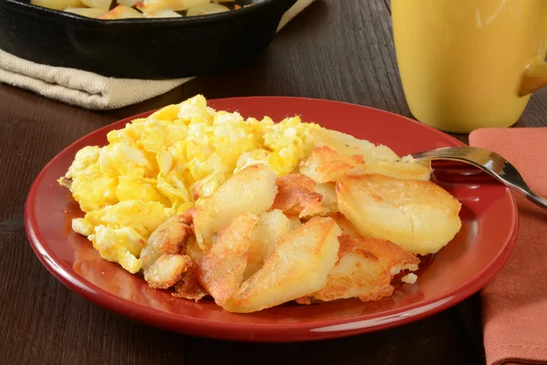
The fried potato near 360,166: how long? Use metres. ~0.069 m.
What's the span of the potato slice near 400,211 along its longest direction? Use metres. ~0.064 m.
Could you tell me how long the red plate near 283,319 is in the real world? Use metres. ~0.231 m.
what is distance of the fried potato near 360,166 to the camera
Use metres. ~0.586 m.
